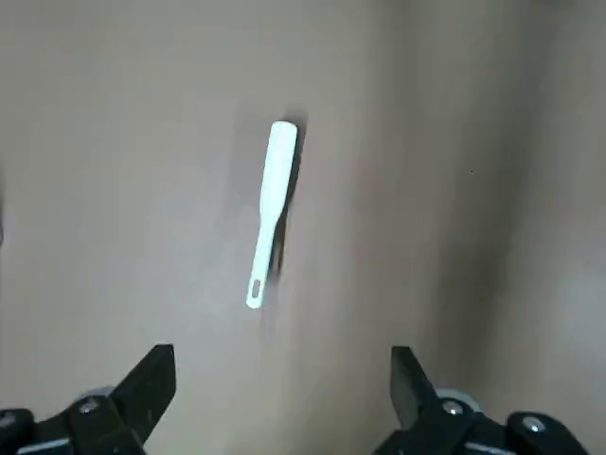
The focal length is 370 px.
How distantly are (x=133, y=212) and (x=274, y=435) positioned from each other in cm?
45.4

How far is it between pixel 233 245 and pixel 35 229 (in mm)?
326

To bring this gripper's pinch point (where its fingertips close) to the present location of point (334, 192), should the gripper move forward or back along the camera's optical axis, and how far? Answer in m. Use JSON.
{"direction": "forward", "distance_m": 0.434}

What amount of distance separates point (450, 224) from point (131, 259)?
1.729 feet

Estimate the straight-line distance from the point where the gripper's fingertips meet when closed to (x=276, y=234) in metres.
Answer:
0.447

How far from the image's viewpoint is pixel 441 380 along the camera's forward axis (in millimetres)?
635

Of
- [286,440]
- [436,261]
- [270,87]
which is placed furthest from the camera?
[286,440]

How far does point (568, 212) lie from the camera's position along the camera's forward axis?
0.595m

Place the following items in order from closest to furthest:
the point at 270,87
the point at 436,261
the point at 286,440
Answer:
the point at 270,87, the point at 436,261, the point at 286,440

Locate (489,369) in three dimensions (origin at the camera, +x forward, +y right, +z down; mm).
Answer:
(634, 321, 237)

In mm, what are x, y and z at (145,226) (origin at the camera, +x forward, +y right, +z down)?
(597, -259, -11)

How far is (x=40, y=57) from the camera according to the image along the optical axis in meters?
0.560

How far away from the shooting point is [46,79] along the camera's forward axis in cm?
56.4

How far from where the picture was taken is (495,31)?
559 mm

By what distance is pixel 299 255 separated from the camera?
60.5 cm

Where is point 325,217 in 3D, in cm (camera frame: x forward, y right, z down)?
(59.6, 3.3, -2.5)

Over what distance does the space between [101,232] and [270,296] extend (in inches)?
11.61

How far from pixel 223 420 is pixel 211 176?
0.423 m

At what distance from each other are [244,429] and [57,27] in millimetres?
718

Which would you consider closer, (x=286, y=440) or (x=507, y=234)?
(x=507, y=234)

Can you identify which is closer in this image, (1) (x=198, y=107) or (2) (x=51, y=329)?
(1) (x=198, y=107)

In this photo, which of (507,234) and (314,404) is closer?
(507,234)

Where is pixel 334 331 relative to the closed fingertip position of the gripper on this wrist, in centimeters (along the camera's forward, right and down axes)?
(46.6, 5.9, 11.6)

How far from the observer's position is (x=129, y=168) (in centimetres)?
58.4

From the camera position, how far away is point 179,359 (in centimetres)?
62.7

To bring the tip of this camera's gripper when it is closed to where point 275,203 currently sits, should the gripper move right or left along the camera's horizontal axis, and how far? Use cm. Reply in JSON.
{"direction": "left", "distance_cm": 3.5}

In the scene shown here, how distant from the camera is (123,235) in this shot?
599 mm
